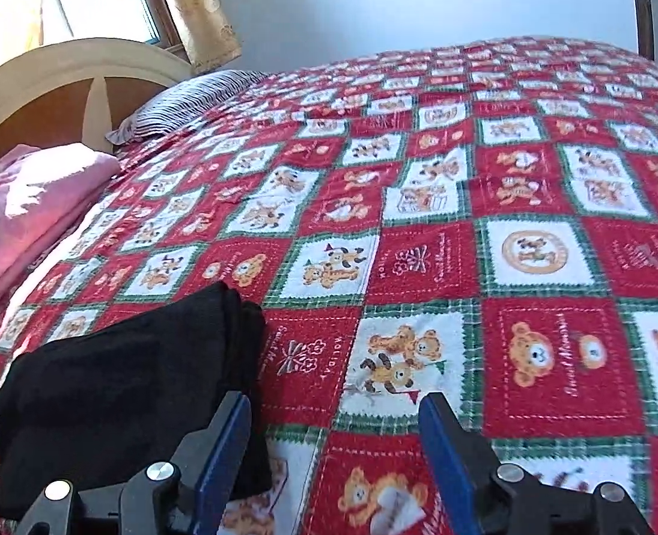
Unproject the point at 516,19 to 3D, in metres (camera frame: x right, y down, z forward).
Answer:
(1.051, -1.450, 1.558)

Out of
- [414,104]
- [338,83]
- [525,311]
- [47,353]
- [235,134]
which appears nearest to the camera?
[525,311]

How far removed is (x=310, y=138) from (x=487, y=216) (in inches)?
13.63

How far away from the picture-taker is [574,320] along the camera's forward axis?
0.190 metres

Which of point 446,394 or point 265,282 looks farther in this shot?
point 265,282

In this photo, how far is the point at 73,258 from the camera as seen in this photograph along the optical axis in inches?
19.89

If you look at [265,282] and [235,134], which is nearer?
[265,282]

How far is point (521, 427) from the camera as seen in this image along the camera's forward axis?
15.6 centimetres

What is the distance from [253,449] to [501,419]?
13.0cm

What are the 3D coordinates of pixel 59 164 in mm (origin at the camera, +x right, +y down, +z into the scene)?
(-635, -261, 680)

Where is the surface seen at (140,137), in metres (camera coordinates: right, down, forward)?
(-0.651, -0.466, 1.111)

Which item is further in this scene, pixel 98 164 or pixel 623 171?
pixel 98 164

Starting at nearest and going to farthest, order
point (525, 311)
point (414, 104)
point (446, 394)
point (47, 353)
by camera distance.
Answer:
point (446, 394) < point (525, 311) < point (47, 353) < point (414, 104)

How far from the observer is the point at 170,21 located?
4.789 feet

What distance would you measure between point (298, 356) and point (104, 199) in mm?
695

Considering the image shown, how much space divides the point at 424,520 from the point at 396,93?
71.0 cm

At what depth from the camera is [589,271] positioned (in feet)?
0.707

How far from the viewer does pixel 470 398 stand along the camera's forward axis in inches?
7.04

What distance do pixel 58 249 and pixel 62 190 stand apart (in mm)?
167

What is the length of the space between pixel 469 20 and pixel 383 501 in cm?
229.1

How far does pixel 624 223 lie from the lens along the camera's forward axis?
9.49 inches

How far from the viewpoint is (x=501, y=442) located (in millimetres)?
154

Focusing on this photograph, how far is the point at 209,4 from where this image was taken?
1.431 metres
